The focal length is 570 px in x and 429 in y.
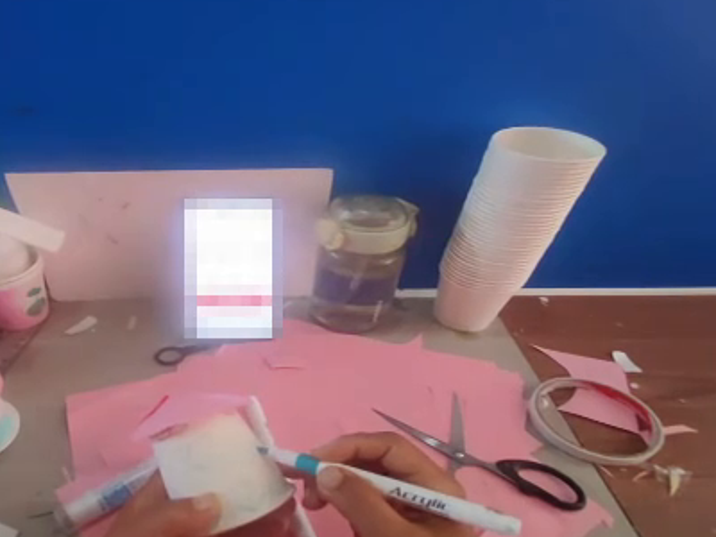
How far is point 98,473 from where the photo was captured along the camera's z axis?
14.62 inches

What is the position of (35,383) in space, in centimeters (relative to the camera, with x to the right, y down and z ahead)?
(-26.0, 12.6, 42.4)

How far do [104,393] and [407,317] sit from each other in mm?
287

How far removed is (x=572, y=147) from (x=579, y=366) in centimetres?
24.6

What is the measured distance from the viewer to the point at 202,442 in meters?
0.297

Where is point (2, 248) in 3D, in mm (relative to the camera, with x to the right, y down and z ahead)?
(-277, -20, 399)

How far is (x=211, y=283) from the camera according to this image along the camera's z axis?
45.9 cm

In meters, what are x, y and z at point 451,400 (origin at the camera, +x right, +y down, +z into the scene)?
(0.067, 0.134, 0.471)

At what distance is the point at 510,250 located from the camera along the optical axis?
1.534 feet

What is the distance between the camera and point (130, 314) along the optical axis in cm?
51.1

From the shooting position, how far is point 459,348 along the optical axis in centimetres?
52.8

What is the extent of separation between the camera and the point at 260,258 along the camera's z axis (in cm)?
47.0

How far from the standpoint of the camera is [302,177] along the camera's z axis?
0.459 m

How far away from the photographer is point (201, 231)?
44.8 cm
